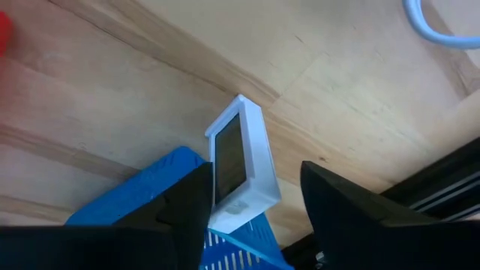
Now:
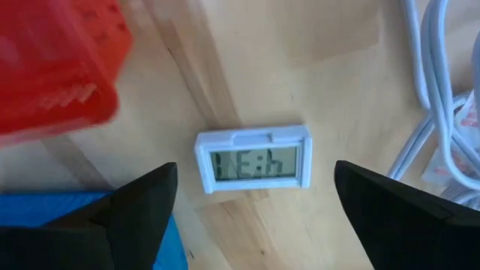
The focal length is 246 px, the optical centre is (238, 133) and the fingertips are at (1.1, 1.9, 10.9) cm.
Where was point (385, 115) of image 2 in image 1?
out of view
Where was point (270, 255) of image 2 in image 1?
[333, 159]
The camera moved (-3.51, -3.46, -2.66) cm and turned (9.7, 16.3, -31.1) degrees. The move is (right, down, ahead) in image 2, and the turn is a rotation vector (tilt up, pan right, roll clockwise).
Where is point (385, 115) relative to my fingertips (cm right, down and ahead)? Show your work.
Same point in image 1: out of view, so can't triangulate
Depth ~ 14.2 cm
Right of the camera = (x - centre x) * depth / focal length = (385 - 238) * 14.2 / 246 = 8.5 cm
Down from the camera = (y - centre y) * depth / focal length = (115 - 133) * 14.2 / 246 = -1.0 cm
Offset = (right, down, depth) - fingertips = (8.5, -1.0, 14.2) - (1.1, 1.9, 10.9) = (7.4, -2.9, 3.3) cm
Between the fingers? no
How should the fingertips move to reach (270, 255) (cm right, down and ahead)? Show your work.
Same point in image 1: (333, 159)
Lens distortion: small
Without the rotation = (333, 159) rotated by (-9.7, -16.3, 31.1) degrees = (227, 225)
Parallax in x = 227 - 270 = -43 px
Pixels from centre = 227 - 238 = -11 px
Depth = (focal length * move right - pixels from centre * move ahead) / parallax = (246 * (-3.51) - (-11) * (-2.66)) / (-43) = (-863.46 - 29.26) / (-43) = -892.72 / (-43) = 20.8 cm
Right of the camera = (x - centre x) * depth / focal length = (270 - 238) * 20.8 / 246 = 2.7 cm
Down from the camera = (y - centre y) * depth / focal length = (255 - 133) * 20.8 / 246 = 10.3 cm
Offset = (right, down, depth) - fingertips = (2.7, 10.3, 20.8) - (1.1, 1.9, 10.9) = (1.6, 8.4, 9.9) cm
Between the fingers? no
